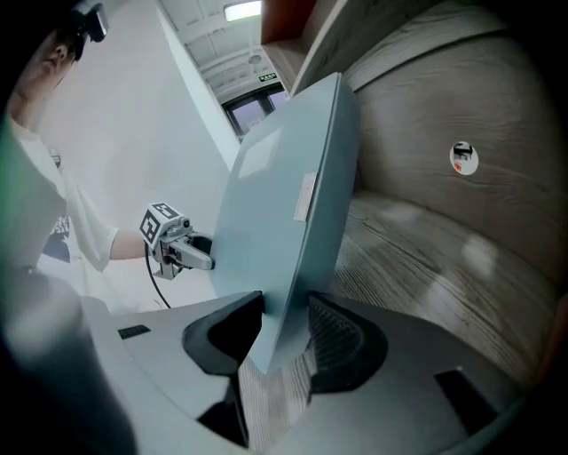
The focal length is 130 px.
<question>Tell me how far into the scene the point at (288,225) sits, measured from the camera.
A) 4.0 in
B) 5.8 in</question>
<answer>A) 4.0 in</answer>
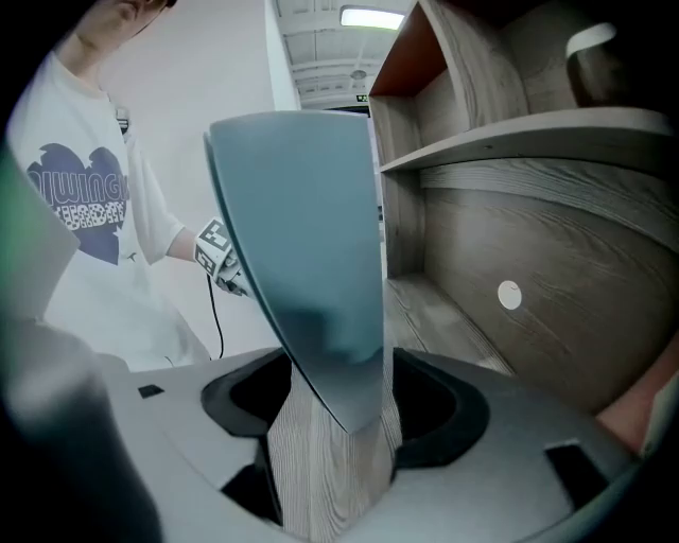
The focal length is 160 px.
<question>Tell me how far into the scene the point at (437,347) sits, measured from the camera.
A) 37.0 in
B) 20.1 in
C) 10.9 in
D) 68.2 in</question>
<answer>C) 10.9 in</answer>
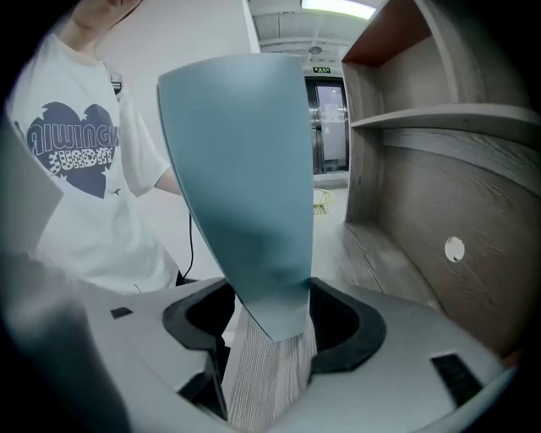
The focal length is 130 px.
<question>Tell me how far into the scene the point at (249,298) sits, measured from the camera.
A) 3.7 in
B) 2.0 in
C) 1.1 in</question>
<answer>A) 3.7 in</answer>
